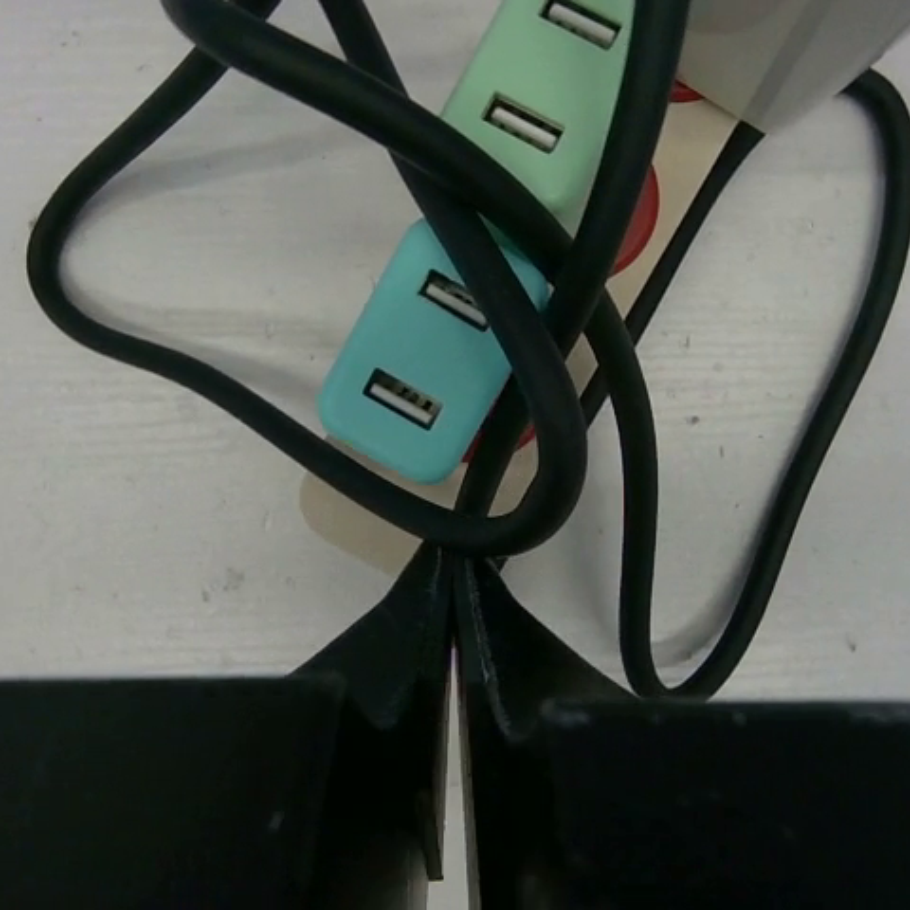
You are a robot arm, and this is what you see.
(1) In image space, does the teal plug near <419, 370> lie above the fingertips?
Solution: yes
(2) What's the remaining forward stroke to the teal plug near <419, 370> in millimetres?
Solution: about 7 millimetres
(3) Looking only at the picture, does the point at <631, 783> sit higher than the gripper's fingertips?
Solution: no
